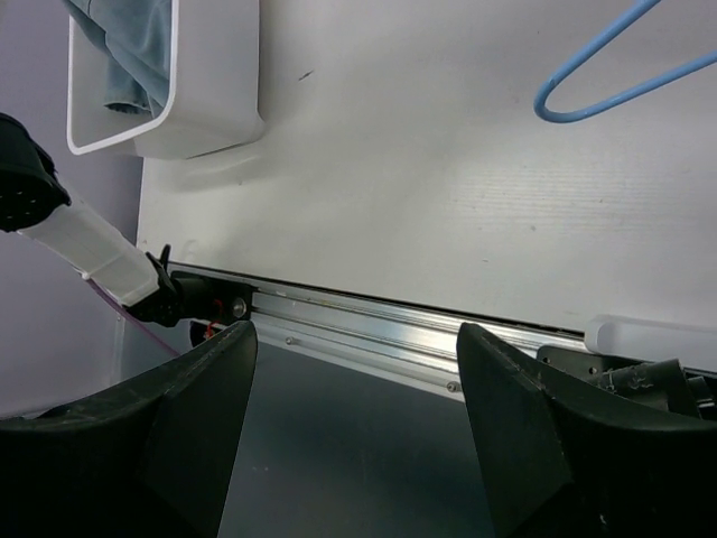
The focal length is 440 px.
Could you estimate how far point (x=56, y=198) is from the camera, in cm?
40 centimeters
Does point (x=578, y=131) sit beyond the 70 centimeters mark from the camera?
no
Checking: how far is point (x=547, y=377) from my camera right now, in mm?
91 millimeters
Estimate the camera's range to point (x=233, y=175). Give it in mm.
693 millimeters
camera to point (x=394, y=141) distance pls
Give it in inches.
21 inches
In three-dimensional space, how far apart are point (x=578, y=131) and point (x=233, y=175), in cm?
49 centimeters
